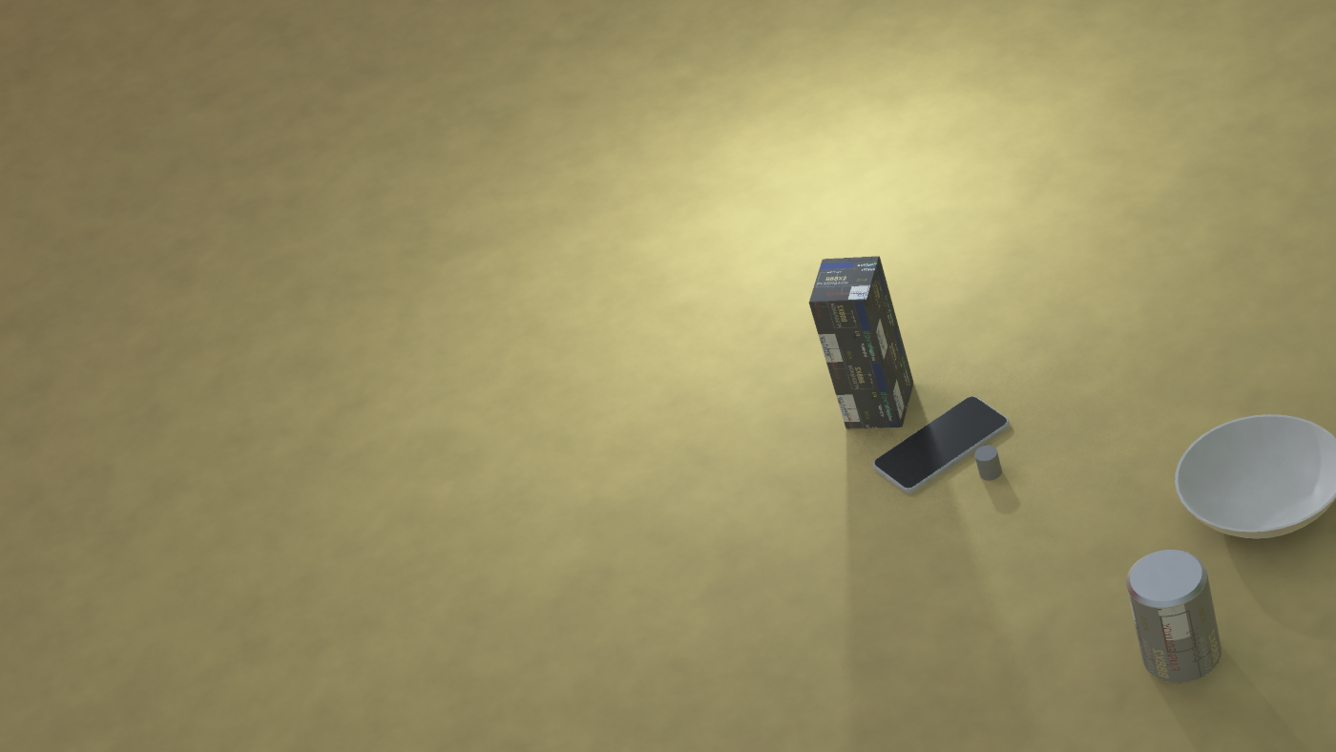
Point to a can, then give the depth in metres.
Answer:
(1174, 616), 2.474 metres

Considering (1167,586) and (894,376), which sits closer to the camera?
(1167,586)

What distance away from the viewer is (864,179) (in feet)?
10.720

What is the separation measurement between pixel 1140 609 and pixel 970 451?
0.400m

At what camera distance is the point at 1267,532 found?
259.9cm

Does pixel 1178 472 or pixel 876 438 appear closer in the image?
pixel 1178 472

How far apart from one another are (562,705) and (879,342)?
503mm

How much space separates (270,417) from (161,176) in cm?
61.5

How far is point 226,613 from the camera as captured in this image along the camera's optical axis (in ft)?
9.740

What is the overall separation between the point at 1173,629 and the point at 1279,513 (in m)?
0.244

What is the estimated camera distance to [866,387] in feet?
9.460

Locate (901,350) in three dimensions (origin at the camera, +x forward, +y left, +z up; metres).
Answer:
(2.916, -0.250, 0.027)

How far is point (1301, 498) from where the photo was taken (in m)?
2.671

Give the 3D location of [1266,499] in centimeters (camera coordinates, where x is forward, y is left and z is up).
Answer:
(268.2, -59.1, -12.2)

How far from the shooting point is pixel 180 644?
9.675 feet

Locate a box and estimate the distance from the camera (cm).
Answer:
[862,342], 284.0 cm

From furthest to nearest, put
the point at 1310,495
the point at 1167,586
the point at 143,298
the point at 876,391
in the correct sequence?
1. the point at 143,298
2. the point at 876,391
3. the point at 1310,495
4. the point at 1167,586

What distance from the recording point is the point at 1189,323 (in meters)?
2.917

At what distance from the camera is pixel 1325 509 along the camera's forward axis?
8.552 ft
